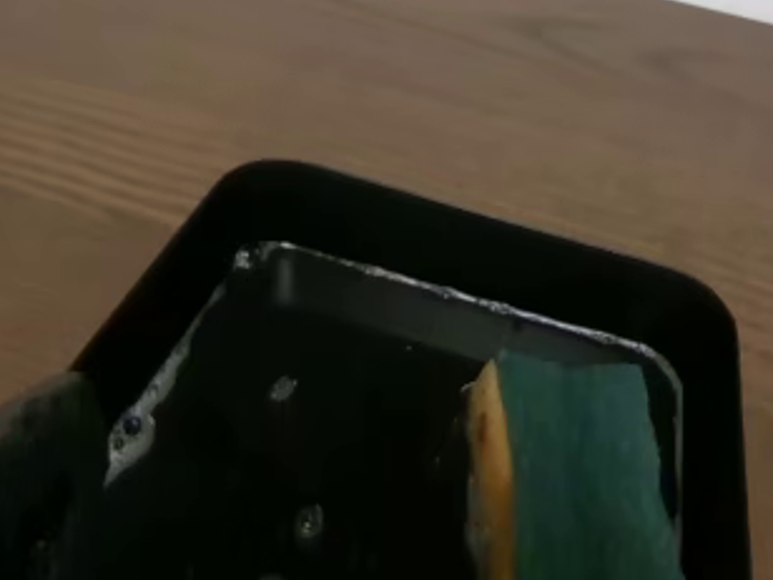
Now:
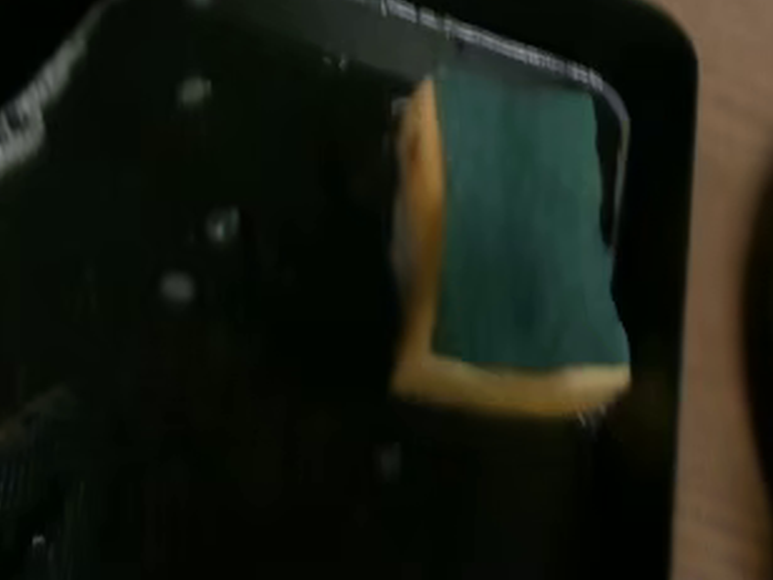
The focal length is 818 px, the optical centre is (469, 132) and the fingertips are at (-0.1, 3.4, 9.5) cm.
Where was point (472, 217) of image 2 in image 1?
[541, 498]
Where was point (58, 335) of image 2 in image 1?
out of view
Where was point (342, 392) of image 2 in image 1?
out of view
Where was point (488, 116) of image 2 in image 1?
[548, 396]
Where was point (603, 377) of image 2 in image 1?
out of view
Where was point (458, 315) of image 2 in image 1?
out of view
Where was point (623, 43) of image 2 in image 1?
[666, 314]
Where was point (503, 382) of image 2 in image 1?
out of view
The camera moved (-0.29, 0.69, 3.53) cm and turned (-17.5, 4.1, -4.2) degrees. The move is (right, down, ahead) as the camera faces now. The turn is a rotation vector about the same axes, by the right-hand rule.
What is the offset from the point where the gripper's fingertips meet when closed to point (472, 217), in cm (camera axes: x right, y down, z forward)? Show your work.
In image 1: (541, 498)
Lens distortion: small
With the camera's turn undone = (541, 498) rotated by (17.5, -4.1, 4.2) degrees = (462, 228)
Shift in y = 228 − 217 = 11 px
Pixels from centre = 228 − 132 = 96 px
Depth = (focal length × move down − pixels from centre × move ahead) ÷ shift = (818 × 0.69 − 96 × 3.53) ÷ 11 = (564.42 − 338.88) ÷ 11 = 225.54 ÷ 11 = 20.5 cm
Right of the camera = (x − centre x) × depth ÷ focal length = (472 − 469) × 20.5 ÷ 818 = 0.1 cm
Down from the camera = (y − centre y) × depth ÷ focal length = (217 − 132) × 20.5 ÷ 818 = 2.1 cm
From the fingertips = (right, down, depth) − fingertips = (0.1, 2.1, 20.5) − (-0.1, 3.4, 9.5) = (0.2, -1.3, 11.0) cm
Between the fingers? no
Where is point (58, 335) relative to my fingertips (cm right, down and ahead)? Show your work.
In image 1: out of view, so can't triangulate
Depth by eye ≈ 19.0 cm
Right of the camera = (x − centre x) × depth ÷ focal length = (58 − 469) × 19.0 ÷ 818 = -9.5 cm
Down from the camera = (y − centre y) × depth ÷ focal length = (335 − 132) × 19.0 ÷ 818 = 4.7 cm
From the fingertips = (right, down, depth) − fingertips = (-9.5, 4.7, 19.0) − (-0.1, 3.4, 9.5) = (-9.4, 1.3, 9.5) cm
Between the fingers? no
